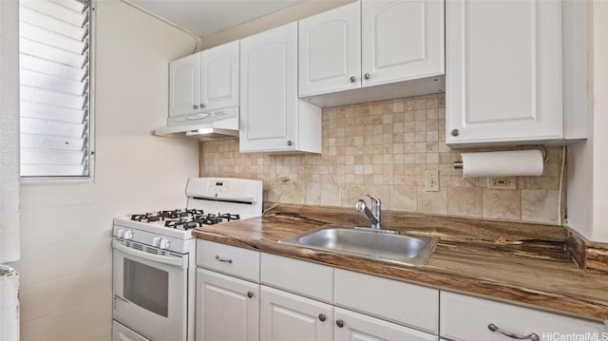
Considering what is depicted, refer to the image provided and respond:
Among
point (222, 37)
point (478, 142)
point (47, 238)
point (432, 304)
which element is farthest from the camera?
point (222, 37)

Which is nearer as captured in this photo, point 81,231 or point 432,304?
point 432,304

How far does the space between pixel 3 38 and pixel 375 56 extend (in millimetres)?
1367

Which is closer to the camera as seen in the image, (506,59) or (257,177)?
(506,59)

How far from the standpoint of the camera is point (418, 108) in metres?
1.63

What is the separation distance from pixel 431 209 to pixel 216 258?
1.19 meters

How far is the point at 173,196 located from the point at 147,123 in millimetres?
574

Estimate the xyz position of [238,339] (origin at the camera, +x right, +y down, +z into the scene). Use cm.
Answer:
(-32, 83, 145)

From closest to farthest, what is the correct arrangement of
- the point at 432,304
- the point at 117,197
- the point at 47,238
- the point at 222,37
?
the point at 432,304 → the point at 47,238 → the point at 117,197 → the point at 222,37

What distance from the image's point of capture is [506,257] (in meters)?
1.16

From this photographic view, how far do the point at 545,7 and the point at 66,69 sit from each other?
7.87 feet

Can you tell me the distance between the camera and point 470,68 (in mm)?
1229

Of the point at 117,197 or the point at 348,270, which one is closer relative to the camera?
the point at 348,270

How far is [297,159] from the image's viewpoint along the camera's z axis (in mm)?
2059

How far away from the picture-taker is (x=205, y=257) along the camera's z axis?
1580mm

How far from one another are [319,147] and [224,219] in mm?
776

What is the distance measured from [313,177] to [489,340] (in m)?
1.28

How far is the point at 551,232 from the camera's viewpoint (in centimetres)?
132

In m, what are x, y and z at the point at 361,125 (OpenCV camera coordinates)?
(0.35, -0.28, 1.81)

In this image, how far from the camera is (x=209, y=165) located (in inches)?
97.8

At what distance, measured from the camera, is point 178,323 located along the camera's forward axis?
5.21 ft

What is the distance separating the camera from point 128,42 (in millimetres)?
2010

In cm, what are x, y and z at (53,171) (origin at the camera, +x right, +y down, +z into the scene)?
(-142, 1, 167)
